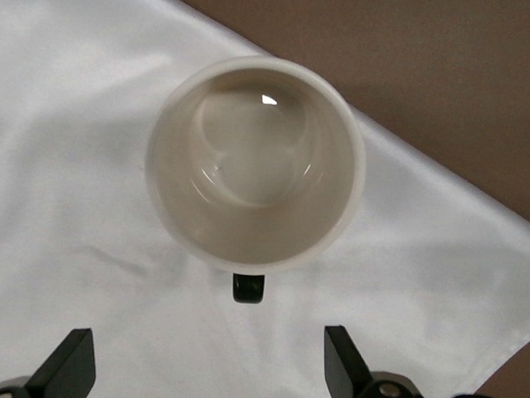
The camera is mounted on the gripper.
Suppose a sheet of paper hides the photo's right half. Would most of the cloth located at x=45, y=53 be hidden?
no

Could the gripper sweep through the whole right half of the photo and hit the part of the cloth located at x=45, y=53?
no

